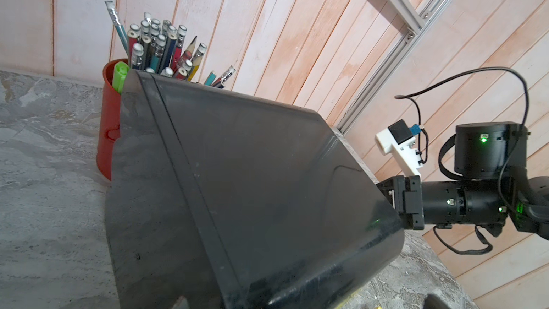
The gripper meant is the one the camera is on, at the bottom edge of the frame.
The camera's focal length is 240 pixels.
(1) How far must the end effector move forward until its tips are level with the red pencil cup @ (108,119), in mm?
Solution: Around 175 millimetres forward.
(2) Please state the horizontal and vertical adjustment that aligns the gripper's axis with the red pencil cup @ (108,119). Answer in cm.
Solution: Move the gripper 19.7 centimetres left and 2.4 centimetres up.
